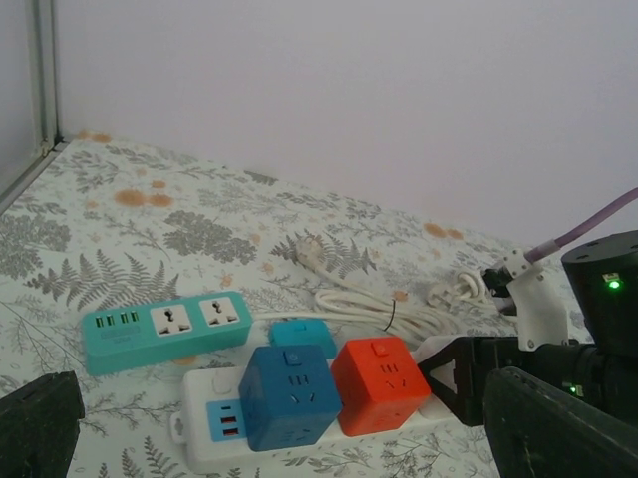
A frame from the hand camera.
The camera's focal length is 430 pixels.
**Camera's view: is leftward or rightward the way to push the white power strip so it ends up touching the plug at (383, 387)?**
Rightward

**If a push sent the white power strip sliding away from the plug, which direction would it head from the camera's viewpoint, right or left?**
Left

